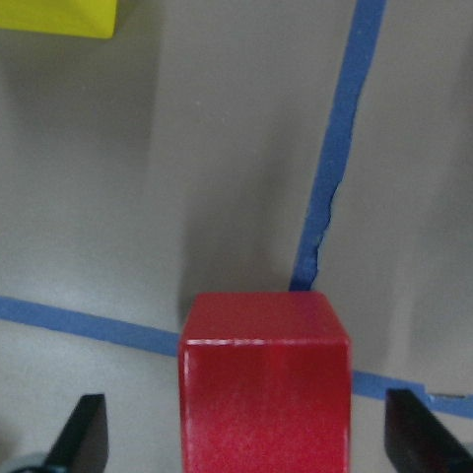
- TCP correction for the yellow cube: 4.9 cm to the left and 12.8 cm up
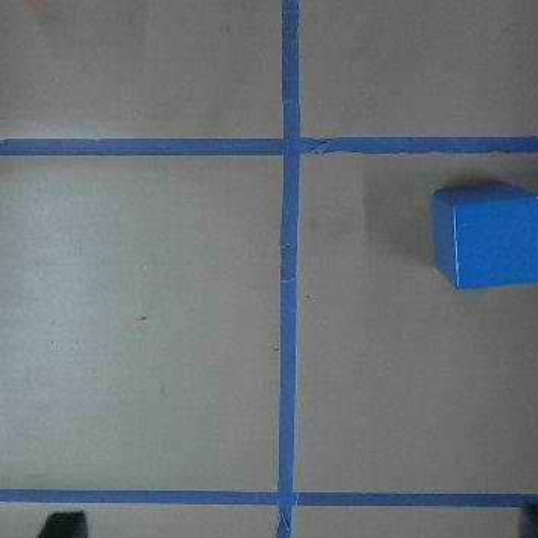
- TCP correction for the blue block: 11.8 cm to the right and 5.8 cm up
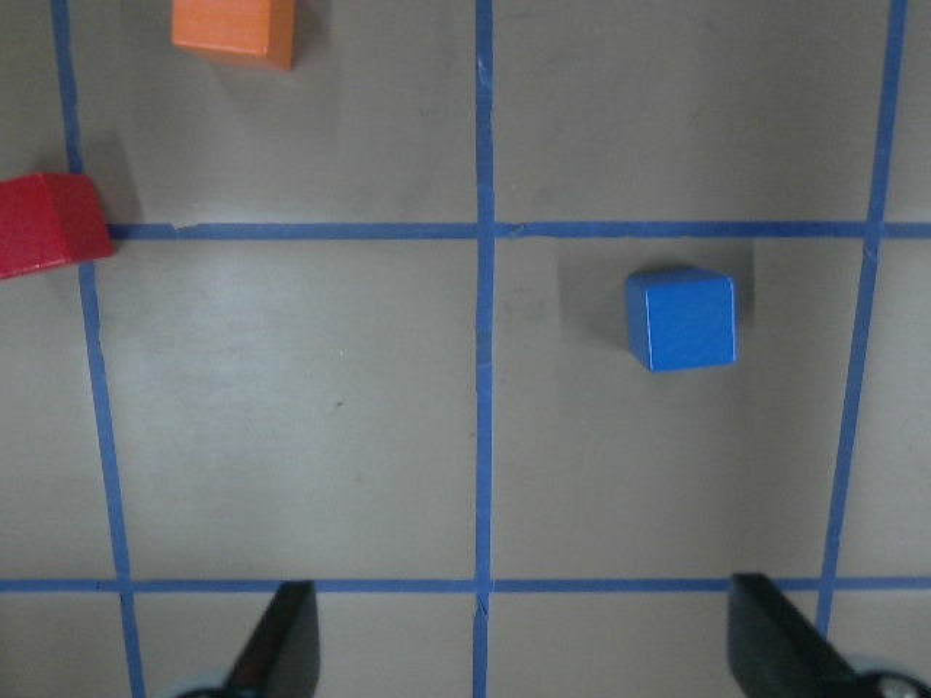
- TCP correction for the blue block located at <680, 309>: 10.3 cm to the right and 5.9 cm up
